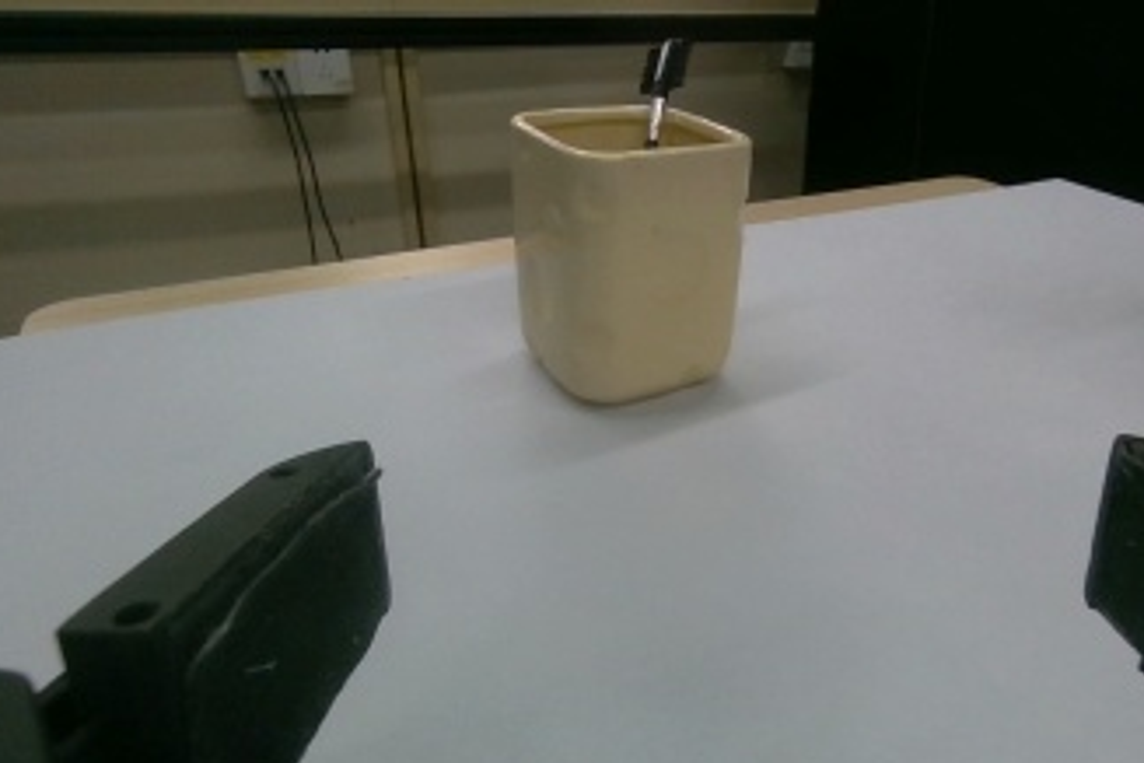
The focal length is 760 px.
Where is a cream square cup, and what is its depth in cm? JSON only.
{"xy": [627, 246], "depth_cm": 28.7}
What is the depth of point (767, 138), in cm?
186.1
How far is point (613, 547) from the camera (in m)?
0.258
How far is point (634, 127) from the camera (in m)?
0.348
